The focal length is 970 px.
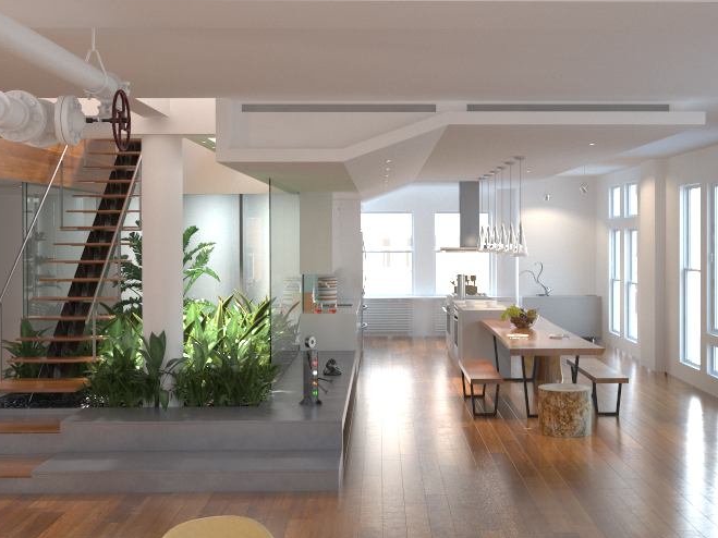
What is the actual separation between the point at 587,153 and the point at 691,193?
9.82ft

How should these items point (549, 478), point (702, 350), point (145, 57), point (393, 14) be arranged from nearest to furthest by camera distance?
point (393, 14), point (145, 57), point (549, 478), point (702, 350)

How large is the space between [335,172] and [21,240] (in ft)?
20.1

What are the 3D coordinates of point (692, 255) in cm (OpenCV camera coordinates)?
(399, -16, 1138)

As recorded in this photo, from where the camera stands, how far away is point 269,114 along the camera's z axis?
6.83 meters

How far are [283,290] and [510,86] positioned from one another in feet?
14.1

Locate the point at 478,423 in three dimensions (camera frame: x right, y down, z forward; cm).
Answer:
(112, 143, 899)

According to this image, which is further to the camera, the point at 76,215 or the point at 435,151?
the point at 76,215

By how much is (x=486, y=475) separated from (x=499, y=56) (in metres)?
3.30

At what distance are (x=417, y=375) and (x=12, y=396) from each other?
5057mm

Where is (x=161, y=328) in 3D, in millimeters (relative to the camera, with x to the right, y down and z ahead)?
(-1592, 479, 7921)

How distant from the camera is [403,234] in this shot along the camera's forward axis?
16.8m

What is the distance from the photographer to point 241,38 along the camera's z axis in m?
4.66

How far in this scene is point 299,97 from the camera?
666 cm

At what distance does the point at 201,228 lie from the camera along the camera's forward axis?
1226 cm

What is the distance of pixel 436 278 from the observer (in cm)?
1674

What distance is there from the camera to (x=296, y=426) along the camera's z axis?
7.28m

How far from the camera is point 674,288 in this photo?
11700 mm

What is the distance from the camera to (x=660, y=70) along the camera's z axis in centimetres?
548

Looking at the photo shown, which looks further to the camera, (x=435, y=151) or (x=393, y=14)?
(x=435, y=151)

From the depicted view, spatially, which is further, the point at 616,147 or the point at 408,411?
the point at 408,411

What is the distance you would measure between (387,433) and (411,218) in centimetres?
853

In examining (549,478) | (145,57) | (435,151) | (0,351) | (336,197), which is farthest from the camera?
(336,197)
